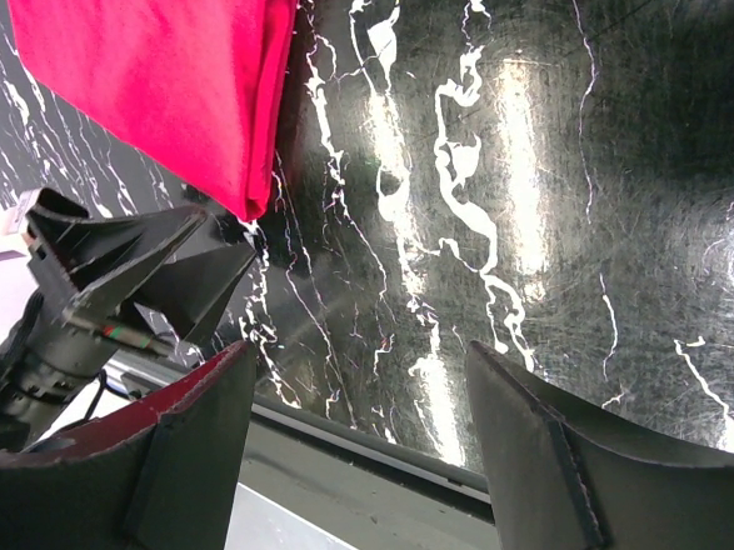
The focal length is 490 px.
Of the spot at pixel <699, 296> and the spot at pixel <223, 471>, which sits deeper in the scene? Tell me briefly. The spot at pixel <699, 296>.
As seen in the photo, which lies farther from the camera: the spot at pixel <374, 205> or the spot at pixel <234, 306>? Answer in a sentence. The spot at pixel <234, 306> is deeper.
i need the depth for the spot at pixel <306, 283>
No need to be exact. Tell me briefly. 13 in or so.
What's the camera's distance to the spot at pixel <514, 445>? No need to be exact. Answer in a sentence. I'd say 4 in.
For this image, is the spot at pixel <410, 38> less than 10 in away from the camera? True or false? True
